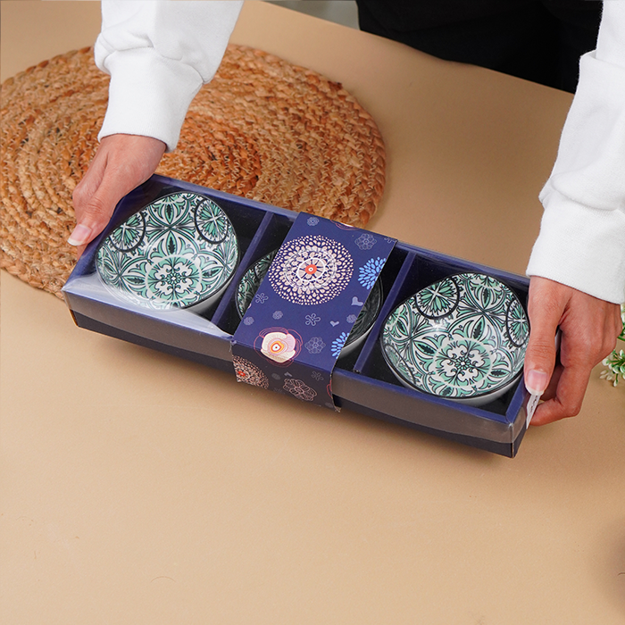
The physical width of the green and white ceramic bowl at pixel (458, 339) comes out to 4 in.
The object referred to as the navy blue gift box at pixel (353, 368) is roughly 13 in long.
